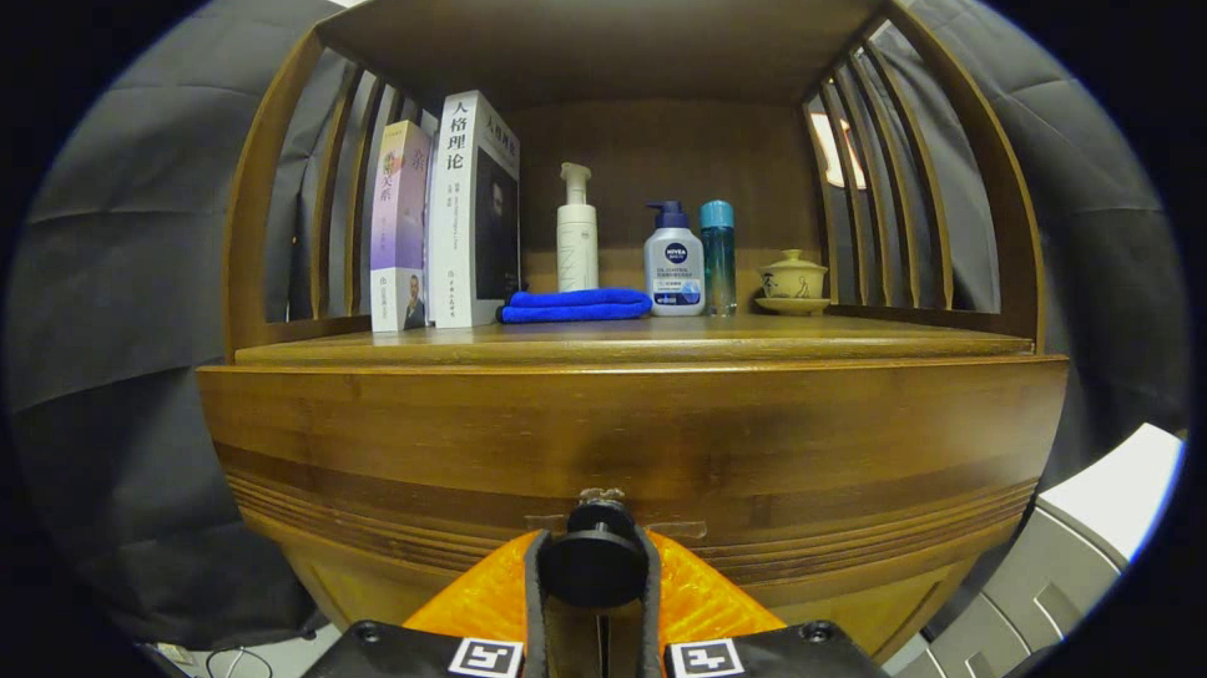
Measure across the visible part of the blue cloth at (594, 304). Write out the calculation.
Actual size ≈ 15.3 cm
Opposite edges: (502, 308), (649, 302)
Size in pixels = √((649 − 502)² + (308 − 302)²) = 147 px
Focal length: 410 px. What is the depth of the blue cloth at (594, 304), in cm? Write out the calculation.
Depth = focal length × actual size / size in pixels = 410 × 15.3 / 147 = 42.7 cm
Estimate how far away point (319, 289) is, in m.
0.307
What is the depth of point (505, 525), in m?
0.170
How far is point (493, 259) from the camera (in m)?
0.399
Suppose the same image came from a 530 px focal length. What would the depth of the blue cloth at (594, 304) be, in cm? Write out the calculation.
Depth = focal length × actual size / size in pixels = 530 × 15.3 / 147 = 55.2 cm
